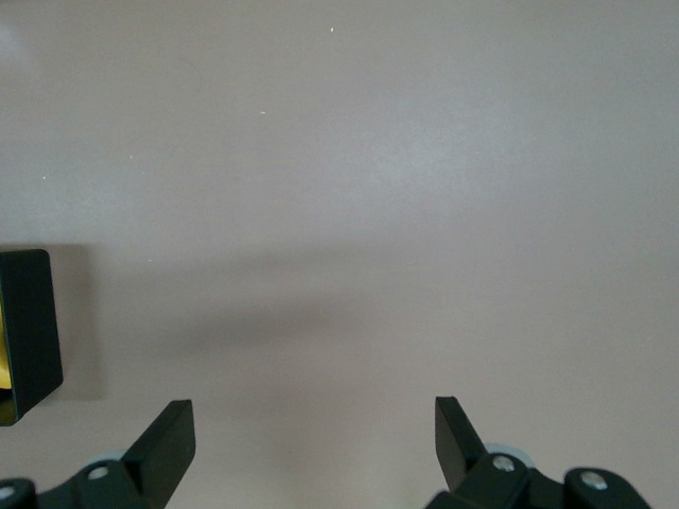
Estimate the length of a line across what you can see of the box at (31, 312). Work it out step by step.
Actual span ≈ 23.2 cm
Endpoints: (31, 249), (31, 408)
Apparent span = 408 - 249 = 159 px
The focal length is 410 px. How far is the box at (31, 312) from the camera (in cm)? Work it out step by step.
Depth = focal length × actual span / apparent span = 410 × 23.2 / 159 = 59.8 cm
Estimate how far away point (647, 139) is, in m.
0.567
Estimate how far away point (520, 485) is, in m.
0.097
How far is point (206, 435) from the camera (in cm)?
66.3
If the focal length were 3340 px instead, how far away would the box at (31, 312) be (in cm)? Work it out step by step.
Depth = focal length × actual span / apparent span = 3340 × 23.2 / 159 = 487.3 cm
